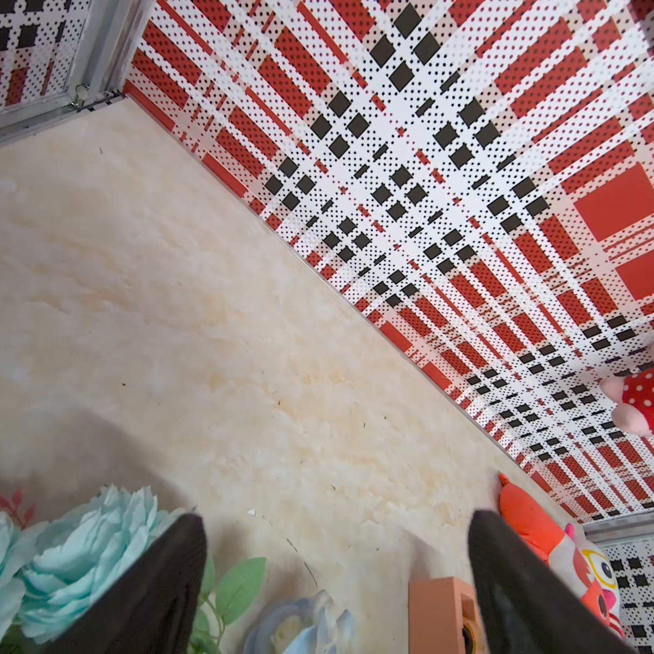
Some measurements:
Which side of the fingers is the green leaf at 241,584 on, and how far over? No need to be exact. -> left 0.07 metres
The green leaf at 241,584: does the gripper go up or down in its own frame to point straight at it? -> down
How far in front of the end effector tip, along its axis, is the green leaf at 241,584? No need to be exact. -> 0.10 metres
